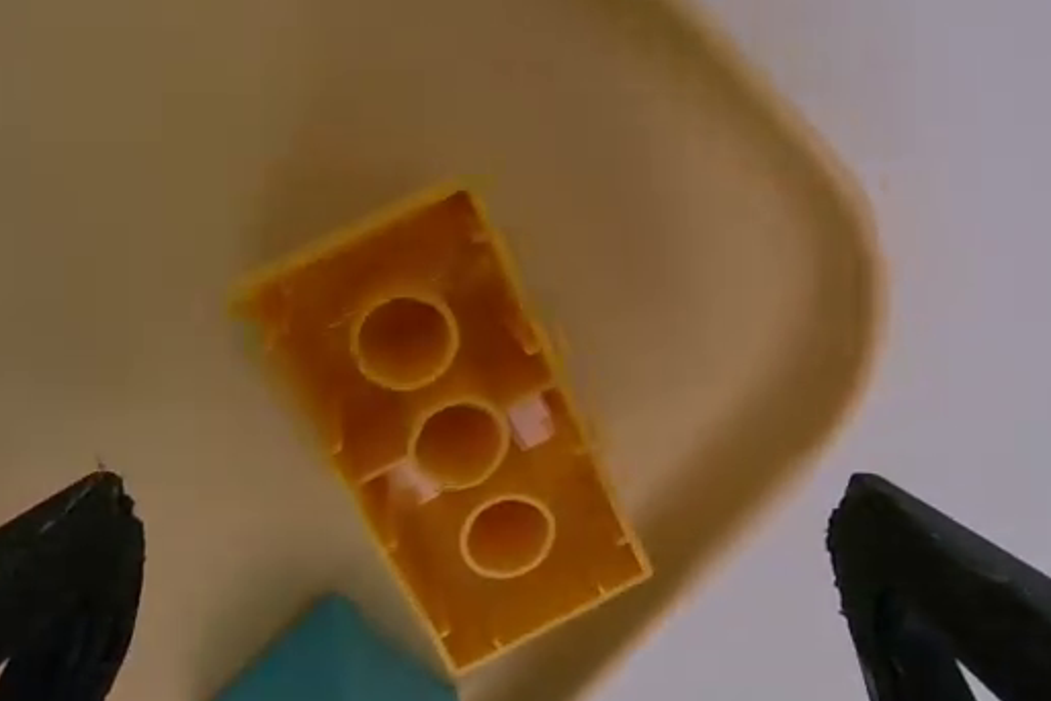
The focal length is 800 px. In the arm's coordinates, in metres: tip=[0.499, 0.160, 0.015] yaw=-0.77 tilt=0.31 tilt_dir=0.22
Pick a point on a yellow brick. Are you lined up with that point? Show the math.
Yellow brick: at (461, 445)
Where the gripper would land: (464, 478)
Offset right in the image ≈ 0.000 m
Offset up in the image ≈ 0.004 m
Image right, in the arm's axes = (cos(yaw), sin(yaw)) = (cos(-0.77), sin(-0.77)) = (0.718, -0.696)
Image up, in the arm's axes = (-sin(yaw), cos(yaw)) = (0.696, 0.718)
Move = offset right × image right + offset up × image up = 0.000 × (0.718, -0.696) + 0.004 × (0.696, 0.718) = (0.003, 0.003) m
New position = tip + move = (0.499, 0.160) + (0.003, 0.003) = (0.502, 0.163) m
Distance to move = √(0.003² + 0.003²) = 0.004 m
Lined up (within 0.02 m)? 0.004 < 0.02, so yes
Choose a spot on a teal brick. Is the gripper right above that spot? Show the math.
Teal brick: at (330, 675)
Where the gripper would land: (464, 478)
Offset right in the image ≈ -0.018 m
Offset up in the image ≈ -0.037 m
Image right, in the arm's axes = (cos(yaw), sin(yaw)) = (cos(-0.77), sin(-0.77)) = (0.718, -0.696)
Image up, in the arm's axes = (-sin(yaw), cos(yaw)) = (0.696, 0.718)
Move = offset right × image right + offset up × image up = -0.018 × (0.718, -0.696) + (-0.037) × (0.696, 0.718) = (-0.039, -0.014) m
New position = tip + move = (0.499, 0.160) + (-0.039, -0.014) = (0.460, 0.146) m
Distance to move = √((-0.039)² + (-0.014)²) = 0.041 m
Lined up (within 0.02 m)? 0.041 ≥ 0.02, so no
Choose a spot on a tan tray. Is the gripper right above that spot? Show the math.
Tan tray: at (795, 132)
Where the gripper would land: (464, 478)
Offset right in the image ≈ 0.054 m
Offset up in the image ≈ 0.043 m
Image right, in the arm's axes = (cos(yaw), sin(yaw)) = (cos(-0.77), sin(-0.77)) = (0.718, -0.696)
Image up, in the arm's axes = (-sin(yaw), cos(yaw)) = (0.696, 0.718)
Move = offset right × image right + offset up × image up = 0.054 × (0.718, -0.696) + 0.043 × (0.696, 0.718) = (0.069, -0.007) m
New position = tip + move = (0.499, 0.160) + (0.069, -0.007) = (0.568, 0.153) m
Distance to move = √(0.069² + (-0.007)²) = 0.069 m
Lined up (within 0.02 m)? 0.069 ≥ 0.02, so no
